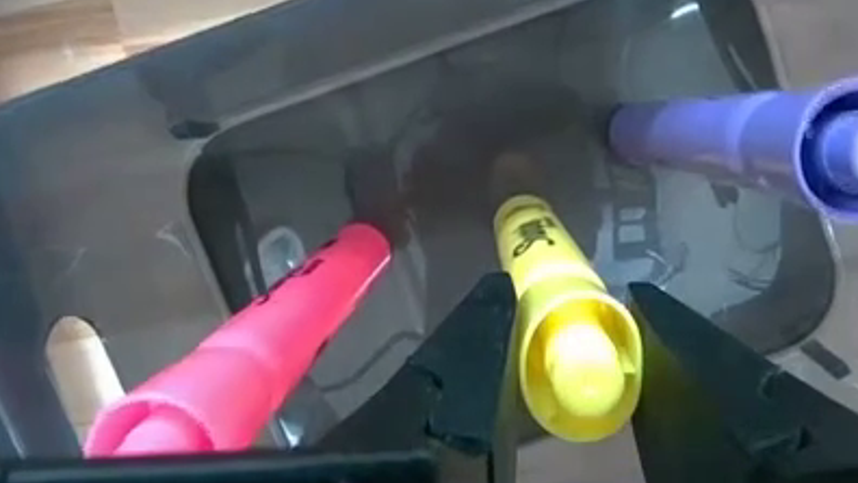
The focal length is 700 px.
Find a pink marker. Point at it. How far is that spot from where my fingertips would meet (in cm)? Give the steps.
Where the fingertips would meet: pixel (582, 311), depth ≈ 11.0 cm
Pink marker: pixel (200, 408), depth ≈ 9.1 cm
Ahead = object depth − fingertip depth = 9.1 − 11.0 = -1.9 cm
Right of the fingertips ≈ -5.1 cm
Down from the fingertips ≈ 1.0 cm
Total distance = √(ahead² + right² + down²) = √((-1.9)² + (-5.1)² + 1.0²) = 5.5 cm
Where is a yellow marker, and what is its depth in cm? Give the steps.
Location: (577, 325)
Edges: (519, 324), (622, 307)
Size in pixels = √((622 − 519)² + (324 − 307)²) = 104 px
Physical size ≈ 1.4 cm
Depth = focal length × physical size / size in pixels = 700 × 1.4 / 104 = 9.4 cm
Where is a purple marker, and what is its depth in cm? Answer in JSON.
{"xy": [822, 146], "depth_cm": 9.0}
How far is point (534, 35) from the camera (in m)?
0.203
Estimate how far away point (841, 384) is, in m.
0.193
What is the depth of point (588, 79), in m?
0.205
